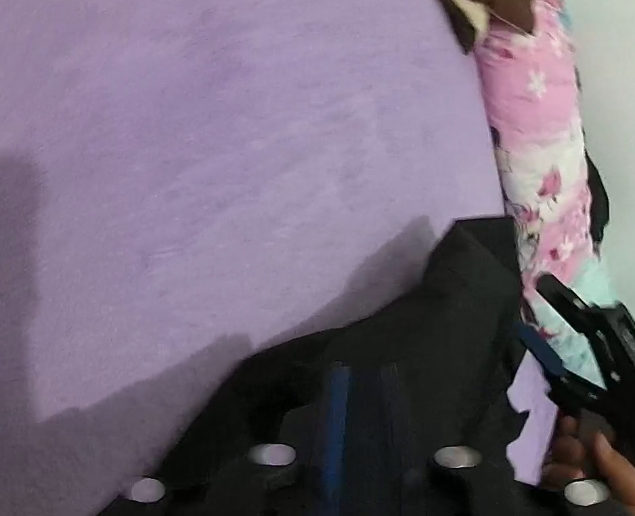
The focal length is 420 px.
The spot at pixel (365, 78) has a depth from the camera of 0.284 m.
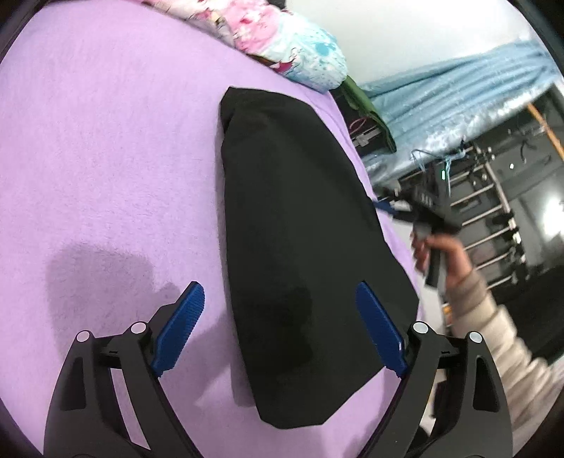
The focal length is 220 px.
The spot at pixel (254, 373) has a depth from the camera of 0.154 m.
